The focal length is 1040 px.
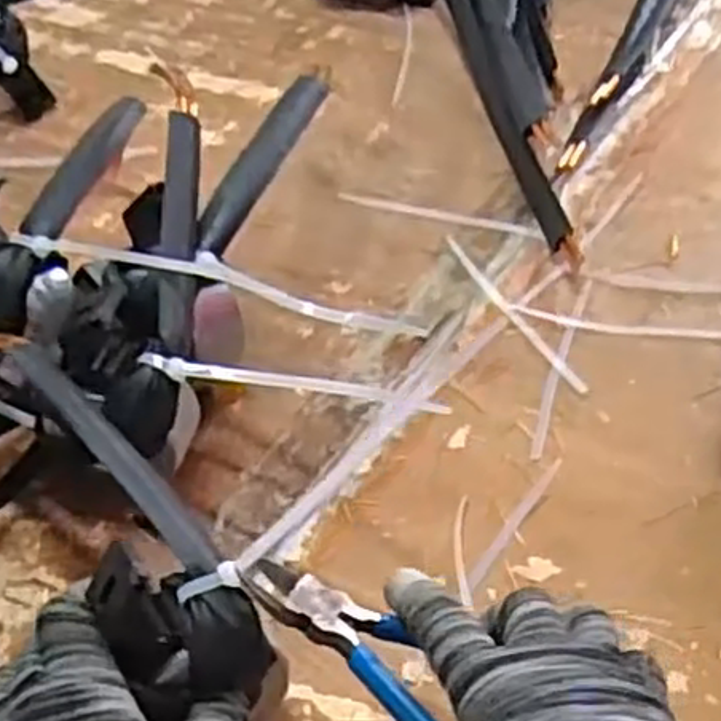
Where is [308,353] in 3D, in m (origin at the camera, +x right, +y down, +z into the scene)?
(-0.026, -0.001, 0.573)

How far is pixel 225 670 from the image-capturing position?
0.376 metres

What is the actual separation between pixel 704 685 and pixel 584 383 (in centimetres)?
18.4

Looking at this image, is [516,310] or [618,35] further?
[618,35]

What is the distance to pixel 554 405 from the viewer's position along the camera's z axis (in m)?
0.534

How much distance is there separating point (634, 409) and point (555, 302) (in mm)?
93

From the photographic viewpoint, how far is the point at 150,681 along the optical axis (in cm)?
37.0

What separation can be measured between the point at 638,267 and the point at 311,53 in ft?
1.072

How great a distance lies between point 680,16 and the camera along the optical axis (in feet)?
2.627

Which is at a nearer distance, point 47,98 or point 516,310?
point 516,310

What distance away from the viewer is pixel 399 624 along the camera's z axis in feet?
1.231

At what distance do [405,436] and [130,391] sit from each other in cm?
13.9

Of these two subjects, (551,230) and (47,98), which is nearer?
(551,230)

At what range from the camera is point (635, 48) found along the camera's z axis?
0.770 metres

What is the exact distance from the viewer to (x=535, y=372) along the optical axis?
21.69 inches

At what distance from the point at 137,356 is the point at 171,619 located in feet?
0.452

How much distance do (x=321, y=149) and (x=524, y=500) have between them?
12.40 inches

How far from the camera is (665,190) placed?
0.658m

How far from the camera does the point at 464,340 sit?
0.573m

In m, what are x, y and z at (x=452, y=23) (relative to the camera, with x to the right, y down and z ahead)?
(0.070, -0.238, 0.816)

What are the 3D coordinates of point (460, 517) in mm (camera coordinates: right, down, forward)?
(48, 75, 489)
